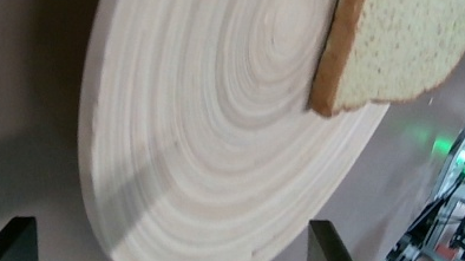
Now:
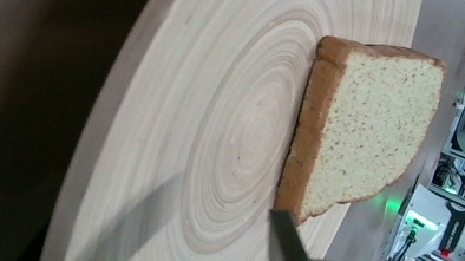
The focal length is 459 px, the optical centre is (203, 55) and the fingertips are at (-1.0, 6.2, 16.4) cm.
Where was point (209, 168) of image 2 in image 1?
[243, 41]
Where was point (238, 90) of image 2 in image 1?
out of view
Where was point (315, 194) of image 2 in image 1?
[349, 87]
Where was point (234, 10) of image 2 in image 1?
out of view
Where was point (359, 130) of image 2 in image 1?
[395, 29]
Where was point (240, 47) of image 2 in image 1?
out of view
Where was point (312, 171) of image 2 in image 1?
[345, 64]
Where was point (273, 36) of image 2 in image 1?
out of view
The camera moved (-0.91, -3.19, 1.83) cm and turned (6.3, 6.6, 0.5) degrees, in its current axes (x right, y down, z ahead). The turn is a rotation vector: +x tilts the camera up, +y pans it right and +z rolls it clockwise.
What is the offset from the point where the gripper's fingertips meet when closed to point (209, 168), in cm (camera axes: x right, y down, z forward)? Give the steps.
Same point in image 1: (243, 41)
Lens distortion: small
With the camera's turn undone = (243, 41) rotated by (-6.3, -6.6, -0.5) degrees = (190, 91)
Disparity in y = 91 − 168 = -77 px
Pixels from centre = 91 − 55 = 36 px
Depth = (focal length × move down − pixels from centre × move ahead) / disparity = (459 × (-3.19) − 36 × 1.83) / (-77) = (-1464.21 − 65.88) / (-77) = -1530.09 / (-77) = 19.9 cm
Right of the camera = (x − centre x) × depth / focal length = (209 − 203) × 19.9 / 459 = 0.3 cm
Down from the camera = (y − centre y) × depth / focal length = (168 − 55) × 19.9 / 459 = 4.9 cm
From the fingertips = (right, down, depth) − fingertips = (0.3, 4.9, 19.9) − (-1.0, 6.2, 16.4) = (1.3, -1.3, 3.5) cm
If I closed now, would that point be between the fingertips? no
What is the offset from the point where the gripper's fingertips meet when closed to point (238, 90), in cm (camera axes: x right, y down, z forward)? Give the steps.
Same point in image 1: out of view, so can't triangulate
Depth by eye ≈ 20.1 cm
Right of the camera = (x − centre x) × depth / focal length = (238 − 203) × 20.1 / 459 = 1.5 cm
Down from the camera = (y − centre y) × depth / focal length = (90 − 55) × 20.1 / 459 = 1.5 cm
From the fingertips = (right, down, depth) − fingertips = (1.5, 1.5, 20.1) − (-1.0, 6.2, 16.4) = (2.5, -4.7, 3.7) cm
If I closed now, would that point be between the fingertips? no
